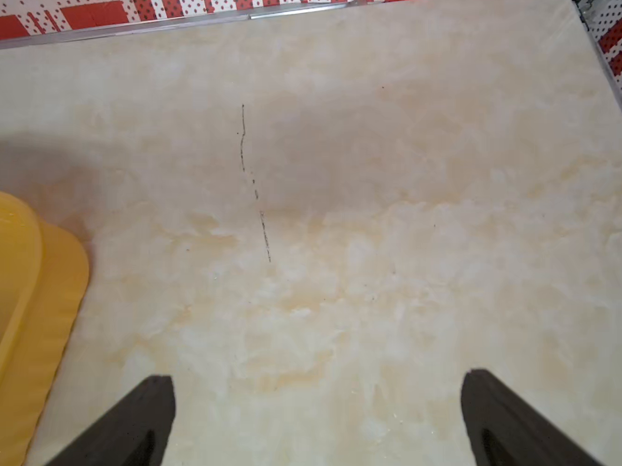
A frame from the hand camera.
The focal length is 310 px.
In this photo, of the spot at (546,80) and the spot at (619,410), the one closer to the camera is the spot at (619,410).
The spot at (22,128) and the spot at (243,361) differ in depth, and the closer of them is the spot at (243,361).
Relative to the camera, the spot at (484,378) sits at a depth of 3.5 inches.
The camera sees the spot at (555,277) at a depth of 10.3 inches.
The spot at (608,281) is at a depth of 10.3 inches.
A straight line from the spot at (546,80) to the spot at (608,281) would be 7.6 inches long.
